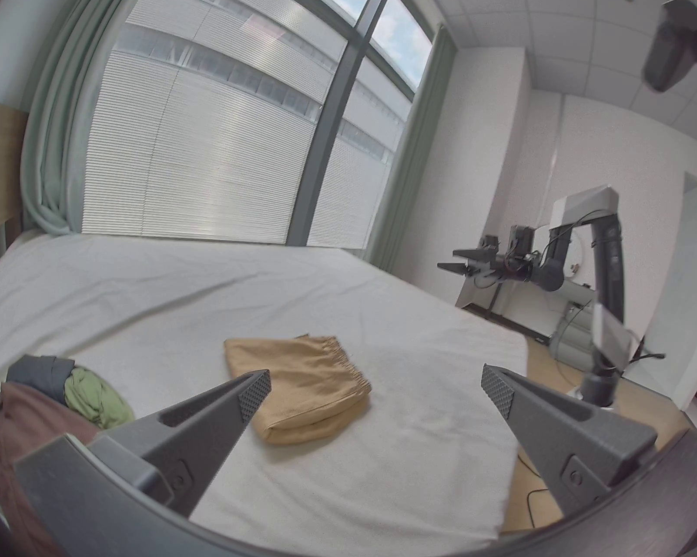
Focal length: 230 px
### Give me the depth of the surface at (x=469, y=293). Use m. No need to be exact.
Roughly 2.23 metres.

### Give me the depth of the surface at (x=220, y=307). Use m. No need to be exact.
Roughly 0.60 metres.

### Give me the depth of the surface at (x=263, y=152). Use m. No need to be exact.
Roughly 1.21 metres.

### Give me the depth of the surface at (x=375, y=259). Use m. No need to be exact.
Roughly 2.08 metres.

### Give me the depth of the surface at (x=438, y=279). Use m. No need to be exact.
Roughly 2.07 metres.

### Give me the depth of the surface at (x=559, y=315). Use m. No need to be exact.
Roughly 1.85 metres.

